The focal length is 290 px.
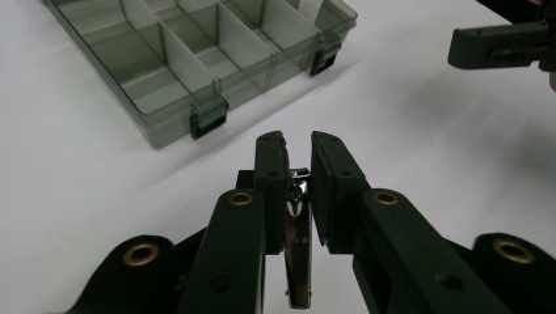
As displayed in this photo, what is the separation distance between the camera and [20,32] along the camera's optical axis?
214 mm

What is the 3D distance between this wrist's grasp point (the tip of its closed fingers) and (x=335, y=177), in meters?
0.04

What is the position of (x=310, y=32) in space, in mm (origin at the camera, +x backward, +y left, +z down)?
(-225, -25, -99)

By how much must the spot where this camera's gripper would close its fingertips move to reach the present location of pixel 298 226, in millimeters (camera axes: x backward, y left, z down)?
(16, 3, 22)

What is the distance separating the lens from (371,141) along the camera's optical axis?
0.759ft

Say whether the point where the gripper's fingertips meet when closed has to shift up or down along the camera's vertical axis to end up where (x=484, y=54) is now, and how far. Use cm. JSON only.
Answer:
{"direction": "up", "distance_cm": 5.9}

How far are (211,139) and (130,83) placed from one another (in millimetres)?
76

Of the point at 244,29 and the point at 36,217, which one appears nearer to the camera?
the point at 36,217

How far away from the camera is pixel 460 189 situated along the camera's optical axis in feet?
0.74

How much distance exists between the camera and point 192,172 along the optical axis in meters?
0.19

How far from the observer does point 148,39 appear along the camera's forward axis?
0.636ft

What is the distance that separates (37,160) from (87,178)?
0.105 ft

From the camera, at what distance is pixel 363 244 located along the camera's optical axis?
0.244 feet

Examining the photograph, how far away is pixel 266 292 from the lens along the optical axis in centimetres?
16.1

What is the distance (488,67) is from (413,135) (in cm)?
8.9

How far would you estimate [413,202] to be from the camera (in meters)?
0.21

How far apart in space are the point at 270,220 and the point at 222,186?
11.3 centimetres

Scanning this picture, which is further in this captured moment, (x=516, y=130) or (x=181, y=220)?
(x=516, y=130)

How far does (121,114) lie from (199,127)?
0.06 metres

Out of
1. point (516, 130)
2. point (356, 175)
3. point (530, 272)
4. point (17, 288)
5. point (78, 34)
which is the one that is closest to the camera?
point (530, 272)

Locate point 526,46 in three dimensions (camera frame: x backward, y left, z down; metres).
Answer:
(-0.149, -0.131, -0.058)

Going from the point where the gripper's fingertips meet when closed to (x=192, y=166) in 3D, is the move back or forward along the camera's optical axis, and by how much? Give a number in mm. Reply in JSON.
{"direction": "forward", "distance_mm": 78}

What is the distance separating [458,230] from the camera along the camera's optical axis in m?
0.21

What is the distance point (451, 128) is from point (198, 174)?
225 millimetres

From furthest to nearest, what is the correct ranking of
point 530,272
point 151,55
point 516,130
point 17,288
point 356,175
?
point 516,130 > point 151,55 > point 17,288 > point 356,175 > point 530,272

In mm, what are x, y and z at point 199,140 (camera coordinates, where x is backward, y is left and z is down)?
(-200, 55, -12)

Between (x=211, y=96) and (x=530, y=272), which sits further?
(x=211, y=96)
